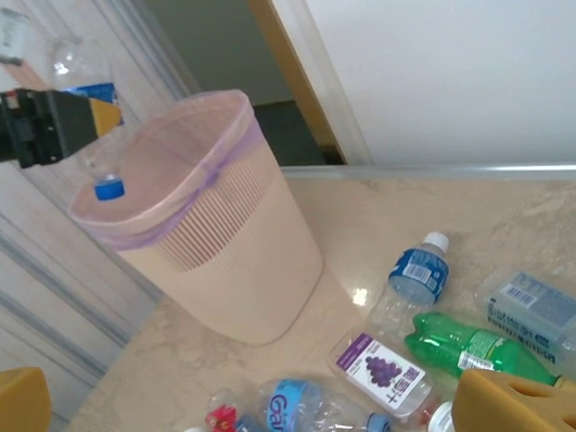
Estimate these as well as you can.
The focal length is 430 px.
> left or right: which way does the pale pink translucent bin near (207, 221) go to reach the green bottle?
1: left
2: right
2: right
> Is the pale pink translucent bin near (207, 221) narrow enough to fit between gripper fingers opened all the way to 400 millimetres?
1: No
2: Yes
2: Yes
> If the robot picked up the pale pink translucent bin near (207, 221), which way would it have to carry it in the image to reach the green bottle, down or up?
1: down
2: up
1: down
